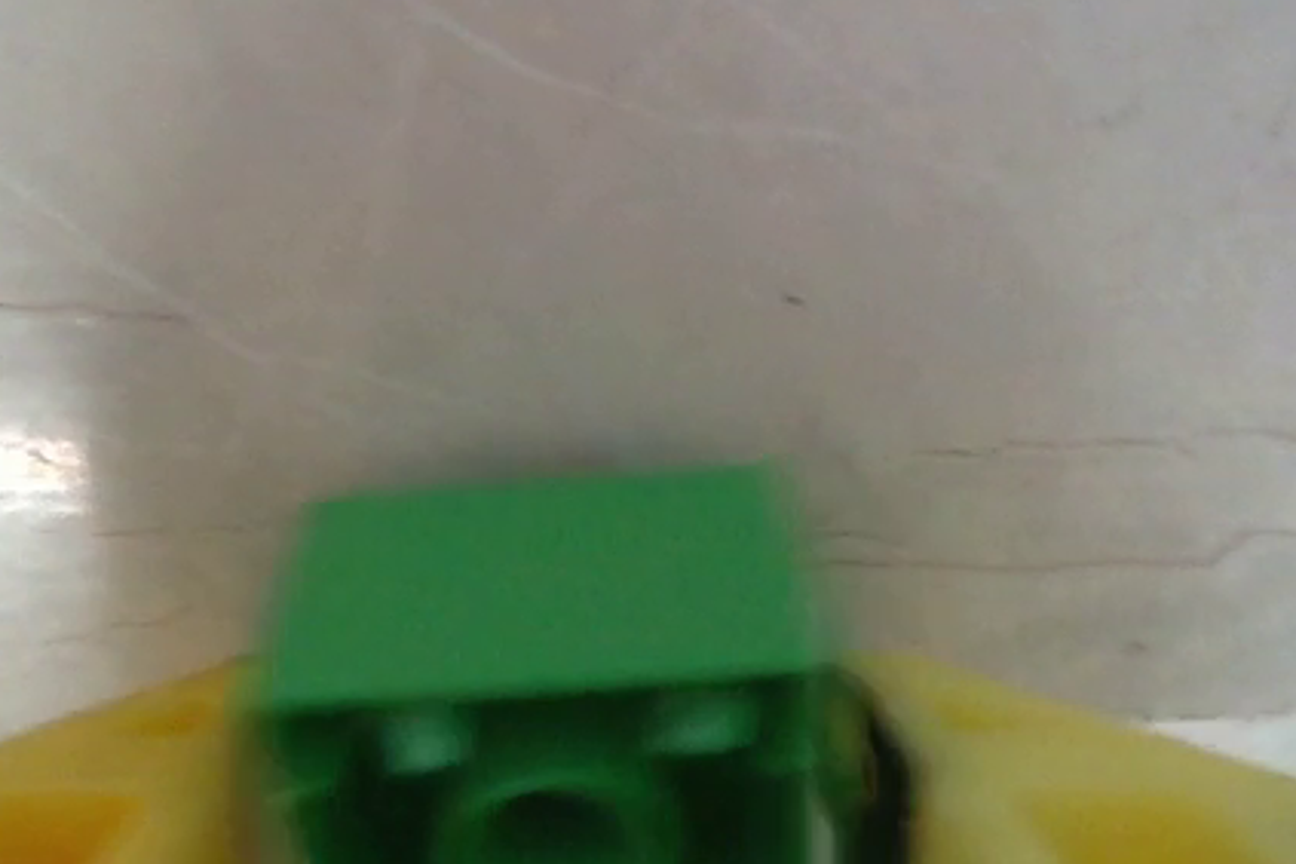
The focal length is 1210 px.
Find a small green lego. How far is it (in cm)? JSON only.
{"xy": [537, 703], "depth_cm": 7.1}
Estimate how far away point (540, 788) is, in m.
0.071
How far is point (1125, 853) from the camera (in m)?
0.069
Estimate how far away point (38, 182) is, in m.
0.076
